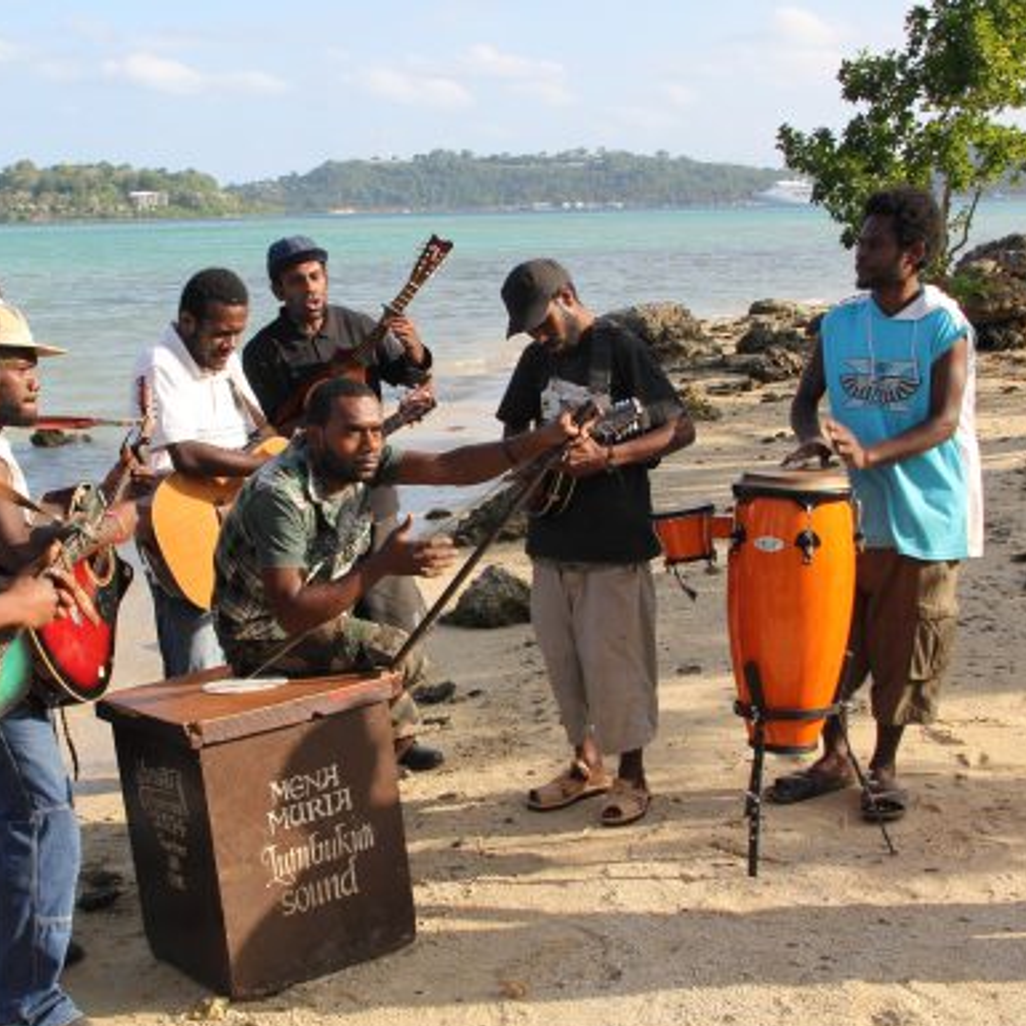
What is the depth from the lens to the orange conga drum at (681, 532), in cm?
551.6
